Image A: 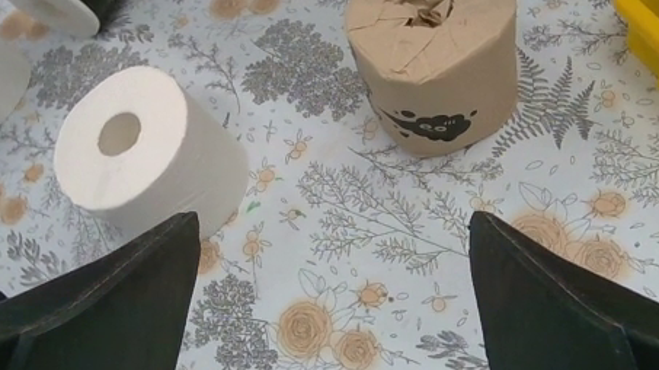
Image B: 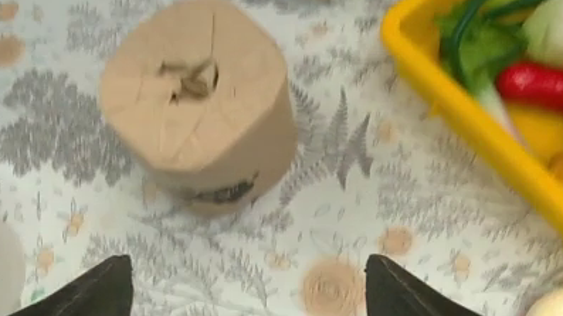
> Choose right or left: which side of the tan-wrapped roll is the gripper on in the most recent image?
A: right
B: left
A
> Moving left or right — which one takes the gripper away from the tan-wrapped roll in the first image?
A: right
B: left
B
